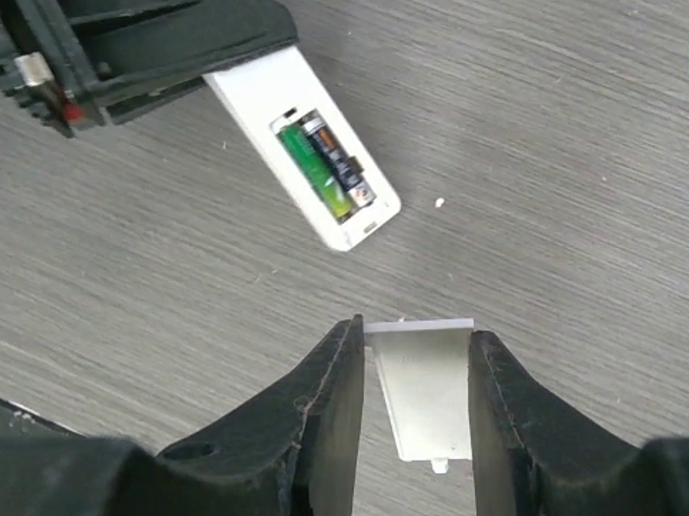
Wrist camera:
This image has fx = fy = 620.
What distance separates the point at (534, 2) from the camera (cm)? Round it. Approximately 30 cm
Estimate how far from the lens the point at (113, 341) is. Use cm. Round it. Approximately 35 cm
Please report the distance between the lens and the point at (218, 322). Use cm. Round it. Approximately 33 cm
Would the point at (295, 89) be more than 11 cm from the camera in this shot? Yes
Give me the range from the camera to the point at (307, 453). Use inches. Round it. Approximately 3 in
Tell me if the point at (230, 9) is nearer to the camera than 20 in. Yes
